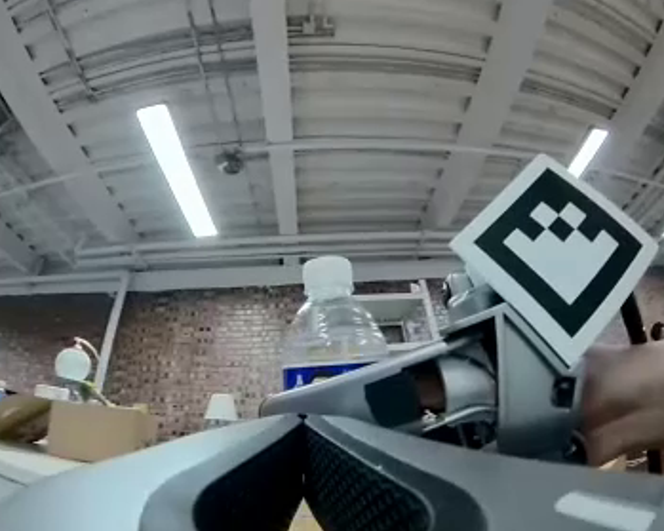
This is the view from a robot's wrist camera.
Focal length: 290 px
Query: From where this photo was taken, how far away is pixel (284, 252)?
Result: 293 centimeters.
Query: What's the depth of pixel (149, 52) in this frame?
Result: 148 centimeters.
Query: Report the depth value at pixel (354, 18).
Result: 152 centimeters.
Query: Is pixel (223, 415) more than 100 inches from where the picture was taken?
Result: No.
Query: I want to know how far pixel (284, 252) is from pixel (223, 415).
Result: 173 centimeters.
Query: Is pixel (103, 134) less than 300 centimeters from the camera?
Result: Yes.
